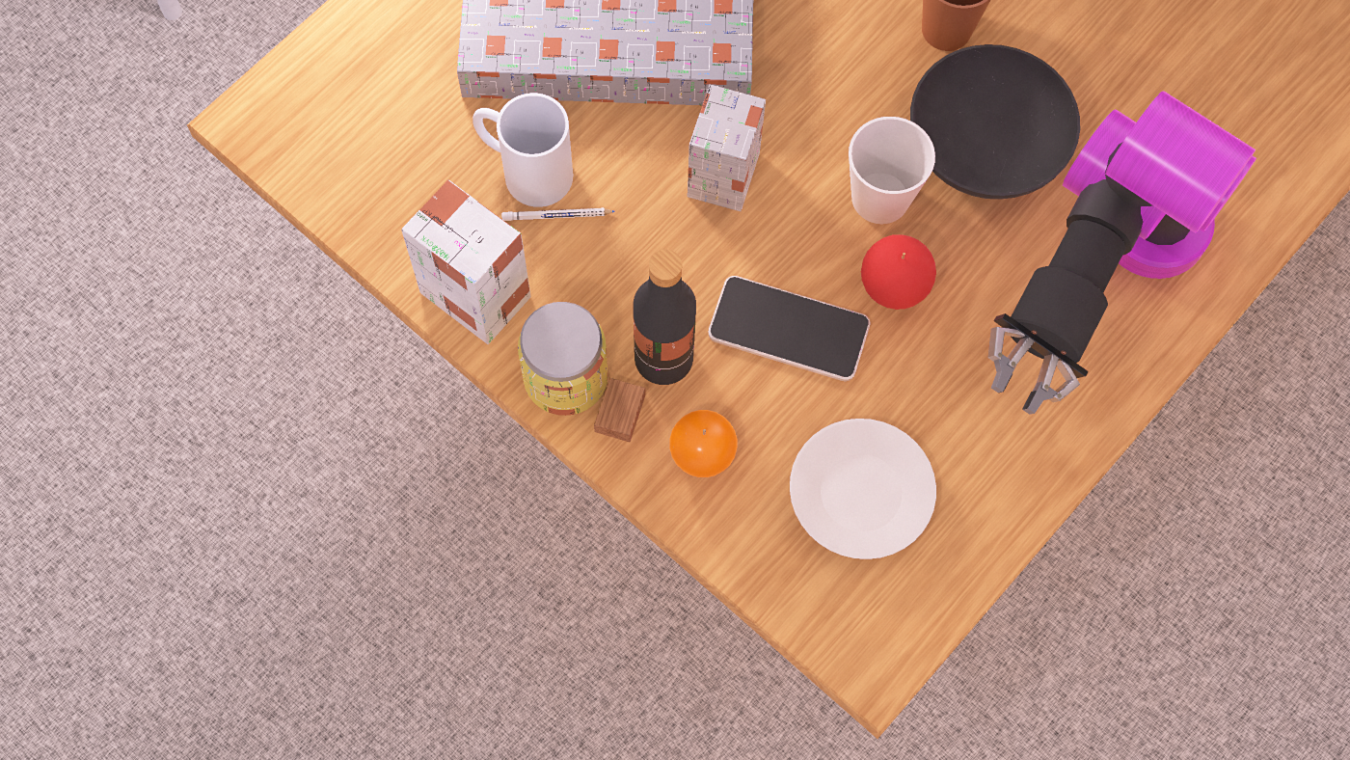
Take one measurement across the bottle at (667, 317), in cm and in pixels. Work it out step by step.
Actual span ≈ 5.8 cm
Opposite edges: (634, 317), (695, 317)
Span in the image = 695 - 634 = 61 px
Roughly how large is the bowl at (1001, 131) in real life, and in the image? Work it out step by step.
Actual span ≈ 17.1 cm
Opposite edges: (965, 47), (1029, 193)
Span in the image = √((1029 - 965)² + (193 - 47)²) = 159 px
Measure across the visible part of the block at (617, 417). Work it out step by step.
Actual span ≈ 5.7 cm
Opposite edges: (611, 436), (628, 383)
Span in the image = √((628 - 611)² + (436 - 383)²) = 56 px
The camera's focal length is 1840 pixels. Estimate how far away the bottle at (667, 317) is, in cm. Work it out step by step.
Depth = focal length · actual span / span in the image = 1840 · 5.8 / 61 = 175.0 cm
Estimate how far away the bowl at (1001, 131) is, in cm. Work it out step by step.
Depth = focal length · actual span / span in the image = 1840 · 17.1 / 159 = 197.9 cm
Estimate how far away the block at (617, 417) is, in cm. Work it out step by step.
Depth = focal length · actual span / span in the image = 1840 · 5.7 / 56 = 187.3 cm
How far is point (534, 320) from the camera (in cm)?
176.9
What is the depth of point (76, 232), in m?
2.60
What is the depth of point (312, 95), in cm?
197.2
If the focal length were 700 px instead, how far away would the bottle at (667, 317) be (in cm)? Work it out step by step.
Depth = focal length · actual span / span in the image = 700 · 5.8 / 61 = 66.6 cm
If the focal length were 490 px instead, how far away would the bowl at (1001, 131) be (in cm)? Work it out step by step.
Depth = focal length · actual span / span in the image = 490 · 17.1 / 159 = 52.7 cm
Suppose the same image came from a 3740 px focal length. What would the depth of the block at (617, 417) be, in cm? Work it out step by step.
Depth = focal length · actual span / span in the image = 3740 · 5.7 / 56 = 380.7 cm
